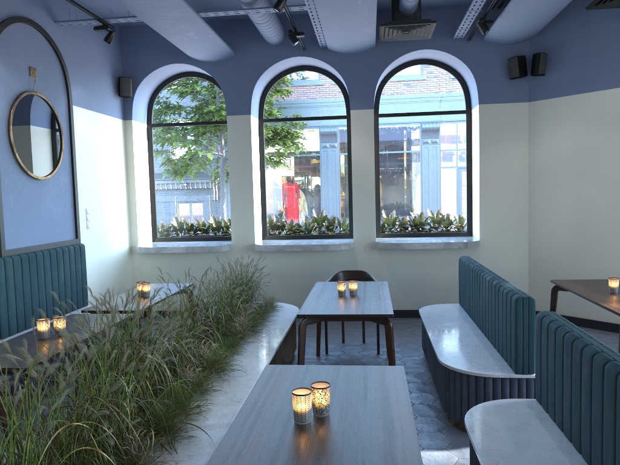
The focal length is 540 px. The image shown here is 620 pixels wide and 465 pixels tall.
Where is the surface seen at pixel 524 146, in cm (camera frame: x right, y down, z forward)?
(265, -107, 664)

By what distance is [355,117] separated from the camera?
22.4ft

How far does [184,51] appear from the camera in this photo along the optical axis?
668 cm

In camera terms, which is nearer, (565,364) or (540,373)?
(565,364)

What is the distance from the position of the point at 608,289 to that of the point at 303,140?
428 cm

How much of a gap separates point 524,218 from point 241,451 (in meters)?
5.74

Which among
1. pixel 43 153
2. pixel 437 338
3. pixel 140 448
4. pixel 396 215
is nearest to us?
pixel 140 448

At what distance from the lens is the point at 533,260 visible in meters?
6.68

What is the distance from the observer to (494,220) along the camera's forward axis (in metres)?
6.74

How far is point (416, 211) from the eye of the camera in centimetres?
733

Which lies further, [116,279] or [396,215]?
[396,215]

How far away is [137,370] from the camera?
2.84 m

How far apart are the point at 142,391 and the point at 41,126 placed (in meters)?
3.68

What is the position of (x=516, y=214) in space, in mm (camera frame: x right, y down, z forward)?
(2575, -231, 6707)

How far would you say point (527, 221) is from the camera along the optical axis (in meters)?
6.70

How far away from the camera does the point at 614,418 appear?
2012 mm

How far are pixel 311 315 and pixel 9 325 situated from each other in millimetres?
2779

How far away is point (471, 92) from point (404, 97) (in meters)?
0.88

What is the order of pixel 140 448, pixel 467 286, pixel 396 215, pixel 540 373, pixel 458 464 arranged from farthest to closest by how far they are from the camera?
pixel 396 215
pixel 467 286
pixel 458 464
pixel 540 373
pixel 140 448

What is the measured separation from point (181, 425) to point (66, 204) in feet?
13.1

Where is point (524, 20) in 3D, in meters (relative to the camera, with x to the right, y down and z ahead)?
(2.25, -2.22, 5.63)

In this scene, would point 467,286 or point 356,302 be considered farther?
point 467,286

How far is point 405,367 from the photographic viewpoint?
497cm
